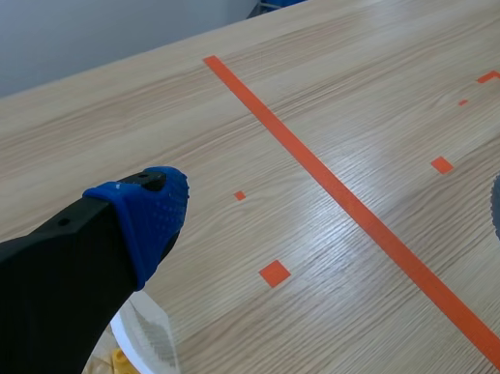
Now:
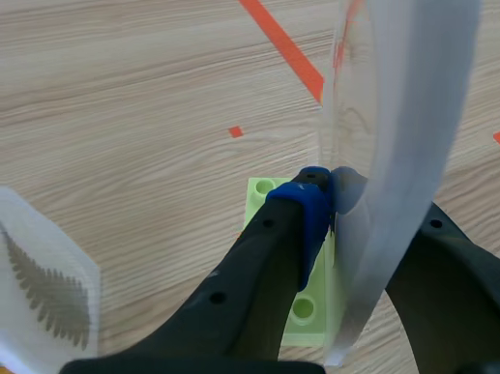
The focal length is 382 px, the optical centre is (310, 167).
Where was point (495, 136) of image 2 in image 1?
[433, 163]
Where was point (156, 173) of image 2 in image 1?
[189, 238]
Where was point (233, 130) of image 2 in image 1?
[238, 195]
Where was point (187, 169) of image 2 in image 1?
[210, 231]
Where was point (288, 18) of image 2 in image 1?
[262, 89]
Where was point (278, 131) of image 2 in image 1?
[270, 189]
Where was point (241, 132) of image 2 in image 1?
[244, 195]
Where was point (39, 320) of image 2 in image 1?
[153, 352]
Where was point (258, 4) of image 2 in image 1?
[236, 79]
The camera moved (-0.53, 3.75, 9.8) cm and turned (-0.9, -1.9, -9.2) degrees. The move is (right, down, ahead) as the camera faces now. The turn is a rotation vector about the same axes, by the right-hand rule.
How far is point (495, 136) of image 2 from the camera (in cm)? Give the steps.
Same point in image 1: (433, 163)
Lens distortion: small
Without the rotation = (433, 163) rotated by (0.9, 1.9, 9.2) degrees = (447, 178)
Disparity in x = 447 - 495 = -48 px
Pixels from centre = 447 - 310 = 137 px
Depth = (focal length * move right - pixels from centre * move ahead) / disparity = (382 * (-0.53) - 137 * 9.8) / (-48) = (-202.46 - 1342.6) / (-48) = -1545.06 / (-48) = 32.2 cm
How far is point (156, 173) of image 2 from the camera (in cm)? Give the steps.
Same point in image 1: (189, 238)
Lens distortion: small
Without the rotation = (189, 238) rotated by (0.9, 1.9, 9.2) degrees = (194, 212)
Disparity in y = 212 - 173 = 39 px
Pixels from centre = 212 - 167 = 45 px
Depth = (focal length * move down - pixels from centre * move ahead) / disparity = (382 * 3.75 - 45 * 9.8) / 39 = (1432.5 - 441) / 39 = 991.5 / 39 = 25.4 cm
